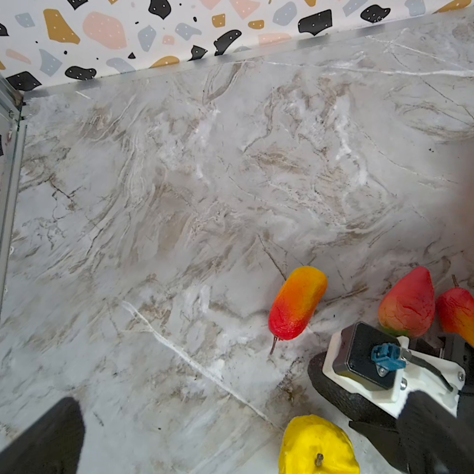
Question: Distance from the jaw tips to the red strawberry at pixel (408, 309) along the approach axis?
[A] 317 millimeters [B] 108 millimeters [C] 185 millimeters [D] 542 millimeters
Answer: [C] 185 millimeters

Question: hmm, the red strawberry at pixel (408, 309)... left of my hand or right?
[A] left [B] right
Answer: [B] right

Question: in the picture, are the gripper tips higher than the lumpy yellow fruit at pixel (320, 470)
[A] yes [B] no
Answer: [A] yes

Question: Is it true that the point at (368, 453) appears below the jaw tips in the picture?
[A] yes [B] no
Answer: [A] yes

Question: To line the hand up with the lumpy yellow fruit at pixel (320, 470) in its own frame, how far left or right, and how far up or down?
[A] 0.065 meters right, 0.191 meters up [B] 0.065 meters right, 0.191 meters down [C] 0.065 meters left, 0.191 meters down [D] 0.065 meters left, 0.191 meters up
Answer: [B] 0.065 meters right, 0.191 meters down

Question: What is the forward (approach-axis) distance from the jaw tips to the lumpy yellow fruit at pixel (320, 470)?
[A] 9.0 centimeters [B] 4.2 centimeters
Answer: [A] 9.0 centimeters

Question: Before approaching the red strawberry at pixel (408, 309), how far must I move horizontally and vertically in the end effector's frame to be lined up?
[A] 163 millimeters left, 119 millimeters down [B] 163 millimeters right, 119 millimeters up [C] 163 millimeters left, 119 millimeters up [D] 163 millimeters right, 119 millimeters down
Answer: [D] 163 millimeters right, 119 millimeters down

